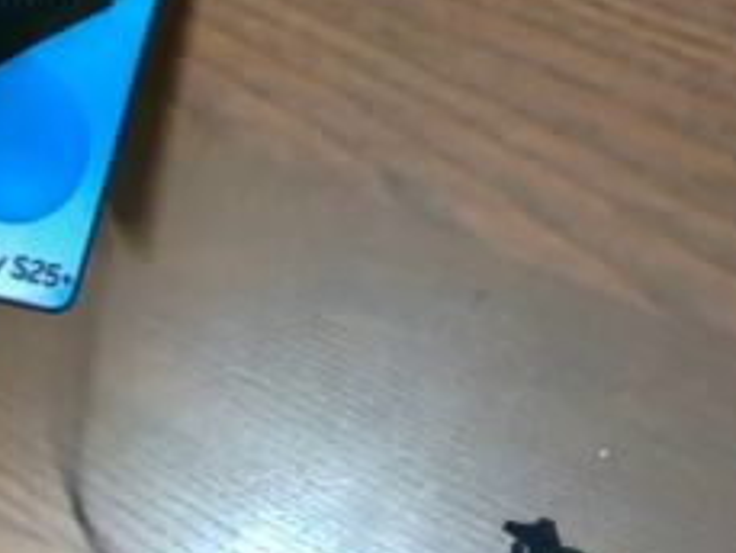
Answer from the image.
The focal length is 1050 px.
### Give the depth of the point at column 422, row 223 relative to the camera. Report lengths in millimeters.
About 376 millimeters

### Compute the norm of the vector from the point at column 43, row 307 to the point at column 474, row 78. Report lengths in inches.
About 6.7 inches

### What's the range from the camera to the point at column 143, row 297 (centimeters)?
About 40.4 centimeters

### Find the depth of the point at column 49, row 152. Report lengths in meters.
About 0.353 meters

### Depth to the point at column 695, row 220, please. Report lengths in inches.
About 14.0 inches

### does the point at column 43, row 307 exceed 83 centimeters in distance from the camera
No

